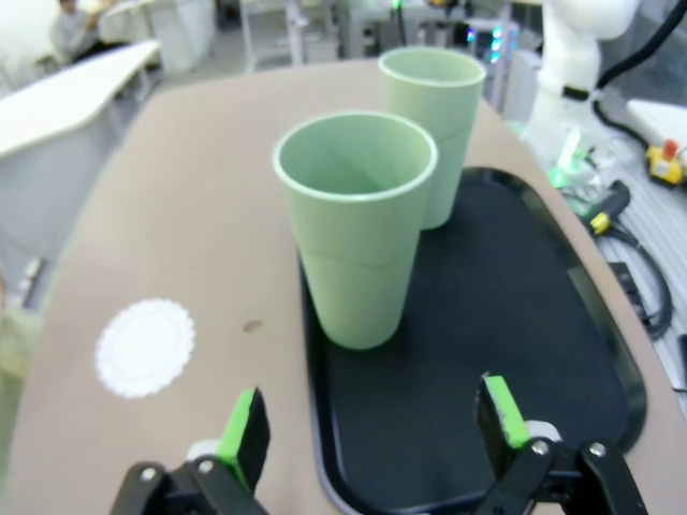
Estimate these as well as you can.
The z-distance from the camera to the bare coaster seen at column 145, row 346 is 308 millimeters.
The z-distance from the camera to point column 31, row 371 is 288 millimeters.
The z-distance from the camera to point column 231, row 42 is 3616 millimeters.
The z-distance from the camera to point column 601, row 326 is 289 millimeters.
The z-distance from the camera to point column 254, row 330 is 316 millimeters.
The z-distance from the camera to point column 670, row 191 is 639 millimeters.
